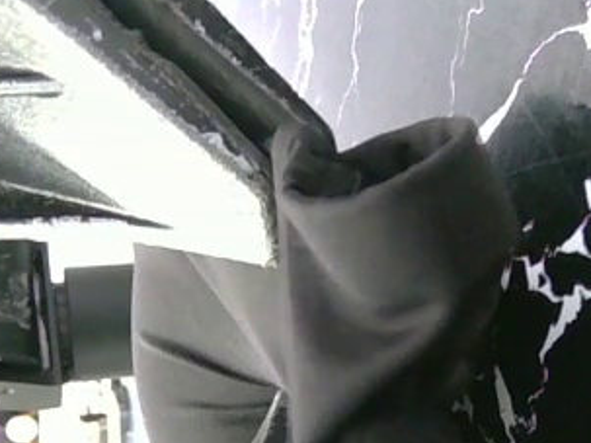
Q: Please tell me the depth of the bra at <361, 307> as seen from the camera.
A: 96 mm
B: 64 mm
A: A
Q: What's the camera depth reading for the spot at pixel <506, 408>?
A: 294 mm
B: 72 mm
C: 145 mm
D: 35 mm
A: C
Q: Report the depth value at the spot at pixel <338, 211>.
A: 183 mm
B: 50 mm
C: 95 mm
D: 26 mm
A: C
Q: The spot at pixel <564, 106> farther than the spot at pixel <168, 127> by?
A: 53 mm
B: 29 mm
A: B
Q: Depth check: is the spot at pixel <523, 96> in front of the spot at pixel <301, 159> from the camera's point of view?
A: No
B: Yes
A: A
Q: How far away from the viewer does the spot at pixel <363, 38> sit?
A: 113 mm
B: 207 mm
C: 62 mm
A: B
